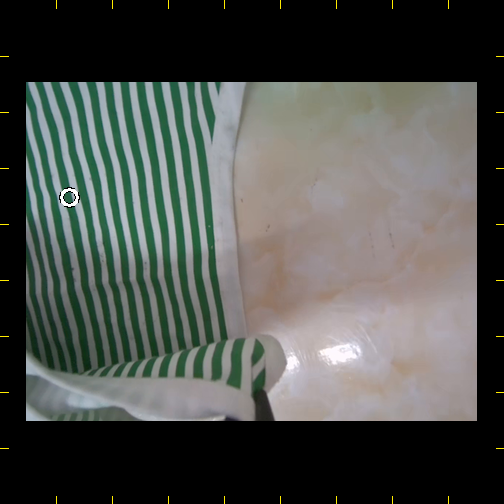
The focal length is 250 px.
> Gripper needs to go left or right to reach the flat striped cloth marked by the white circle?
left
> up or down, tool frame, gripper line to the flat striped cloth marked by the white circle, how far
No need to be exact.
2in up
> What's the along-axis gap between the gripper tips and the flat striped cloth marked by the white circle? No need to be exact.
3in
